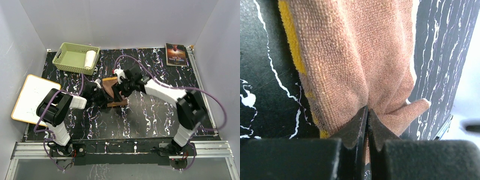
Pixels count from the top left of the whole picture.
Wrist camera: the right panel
Q: Range to the brown towel located at column 362, row 48? No need to be exact. Say it as you would aloud.
A: One hundred twenty-two millimetres.
Q: Which is more close to camera, point column 246, row 81 or point column 457, row 121?
A: Point column 246, row 81.
Q: How far from the camera would you say point column 254, row 32 is? No need to be exact. Say it as you would aloud.
A: Seventy-four millimetres.
